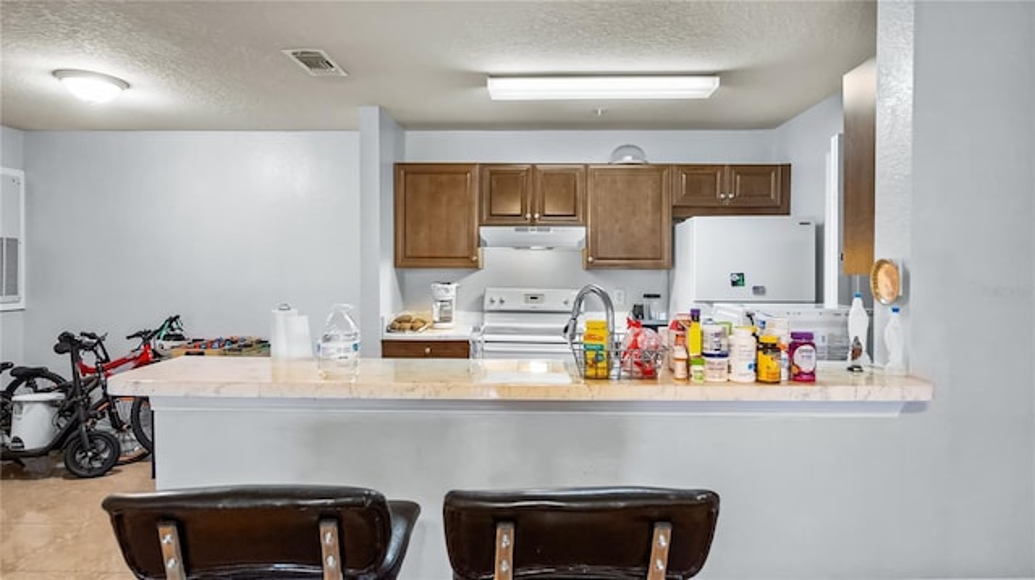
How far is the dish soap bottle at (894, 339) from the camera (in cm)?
194.0
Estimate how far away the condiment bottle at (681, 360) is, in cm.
185.6
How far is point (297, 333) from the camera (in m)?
2.225
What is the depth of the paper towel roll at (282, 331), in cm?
220.1
